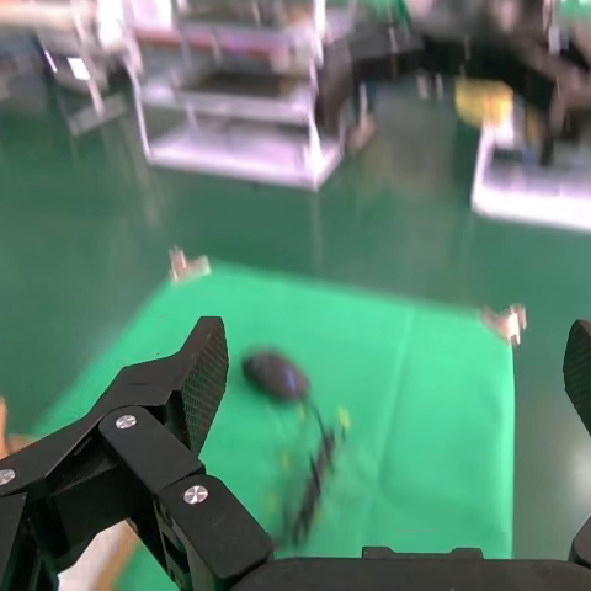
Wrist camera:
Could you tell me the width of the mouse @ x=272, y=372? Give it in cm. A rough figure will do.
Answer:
5 cm.
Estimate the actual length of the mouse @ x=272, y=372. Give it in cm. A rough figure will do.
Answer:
9 cm.
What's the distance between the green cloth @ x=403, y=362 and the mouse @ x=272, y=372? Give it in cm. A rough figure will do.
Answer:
18 cm.
